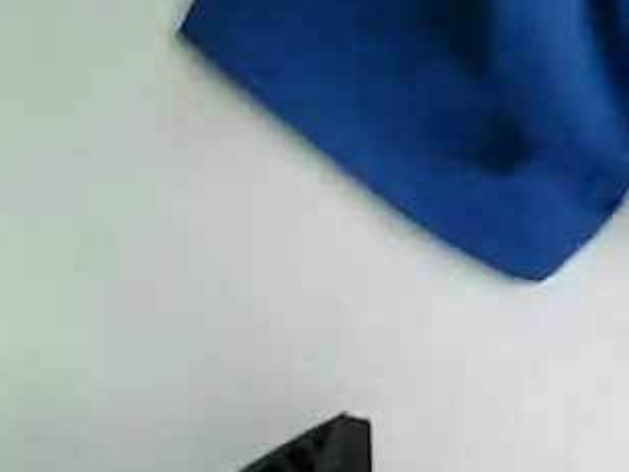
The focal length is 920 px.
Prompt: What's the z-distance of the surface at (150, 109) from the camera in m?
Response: Around 0.24 meters.

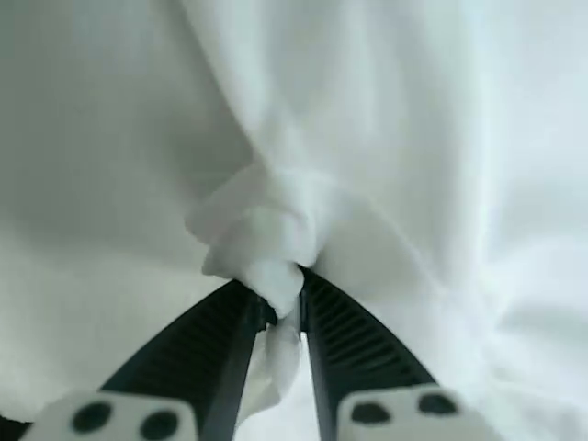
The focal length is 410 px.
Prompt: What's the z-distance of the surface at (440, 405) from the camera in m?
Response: Around 0.08 meters.

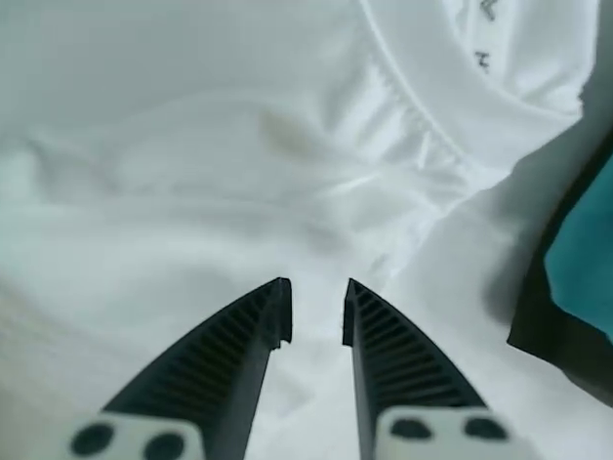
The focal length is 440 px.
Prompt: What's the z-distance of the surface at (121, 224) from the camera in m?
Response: Around 0.15 meters.

